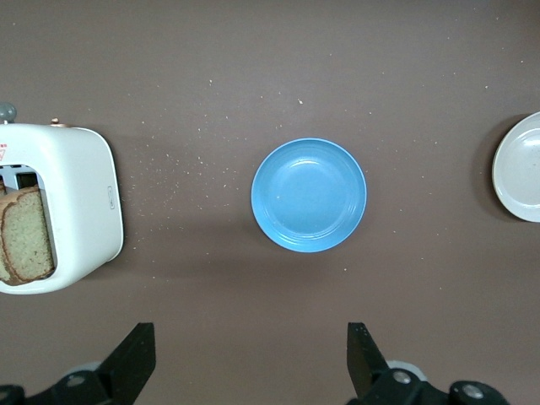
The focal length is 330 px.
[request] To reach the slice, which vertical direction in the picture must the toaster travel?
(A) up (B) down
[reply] (B)
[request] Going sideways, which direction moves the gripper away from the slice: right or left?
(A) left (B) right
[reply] (B)
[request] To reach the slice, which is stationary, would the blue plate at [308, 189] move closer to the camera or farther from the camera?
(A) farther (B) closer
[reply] (B)
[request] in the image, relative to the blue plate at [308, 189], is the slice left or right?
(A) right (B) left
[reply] (B)
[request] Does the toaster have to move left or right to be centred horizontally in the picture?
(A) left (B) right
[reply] (B)
